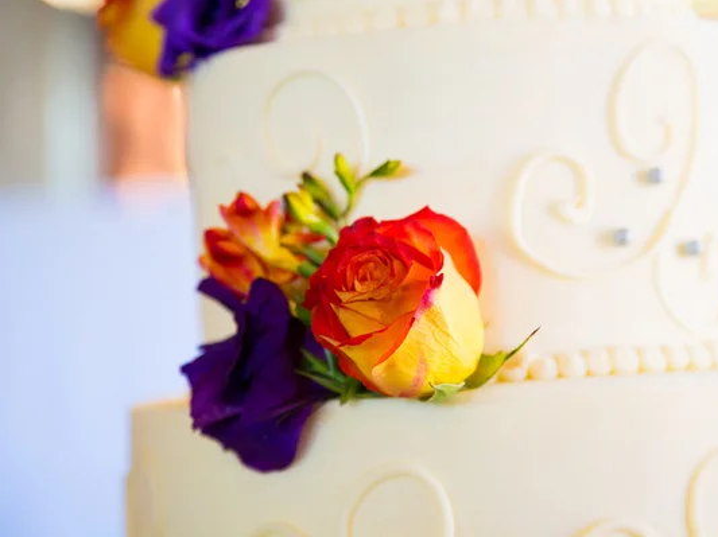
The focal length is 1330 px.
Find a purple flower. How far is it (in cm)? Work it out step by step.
Pixel: (255, 378)
Opposite edges: (253, 281), (257, 470)
Size in the image = √((257 − 253)² + (470 − 281)²) = 189 px
True size ≈ 6.1 cm
Distance from the camera = focal length × true size ÷ size in the image = 1330 × 6.1 ÷ 189 = 42.9 cm
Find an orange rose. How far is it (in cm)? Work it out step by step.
Pixel: (400, 303)
Opposite edges: (388, 221), (414, 396)
Size in the image = √((414 − 388)² + (396 − 221)²) = 177 px
True size ≈ 5.3 cm
Distance from the camera = focal length × true size ÷ size in the image = 1330 × 5.3 ÷ 177 = 39.8 cm
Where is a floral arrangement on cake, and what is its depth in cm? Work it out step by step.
Pixel: (333, 314)
Opposite edges: (187, 378), (473, 249)
Size in the image = √((473 − 187)² + (378 − 249)²) = 314 px
True size ≈ 10.0 cm
Distance from the camera = focal length × true size ÷ size in the image = 1330 × 10.0 ÷ 314 = 42.4 cm
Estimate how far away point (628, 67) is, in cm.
45.2
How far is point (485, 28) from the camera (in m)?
0.451
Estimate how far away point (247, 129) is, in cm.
47.3
